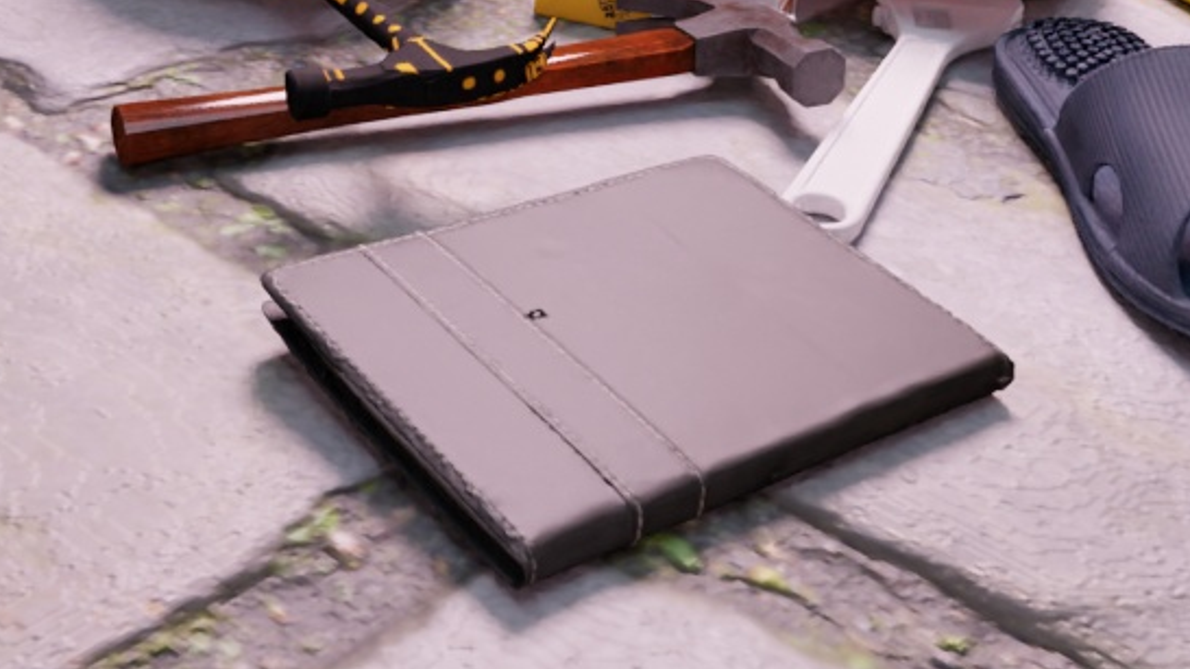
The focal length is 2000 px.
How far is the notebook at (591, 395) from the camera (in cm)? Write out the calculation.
Edge pixels: (265, 276), (1012, 376)
True size ≈ 25.7 cm
Size in the image = √((1012 - 265)² + (376 - 276)²) = 754 px
Distance from the camera = focal length · true size / size in the image = 2000 · 25.7 / 754 = 68.2 cm
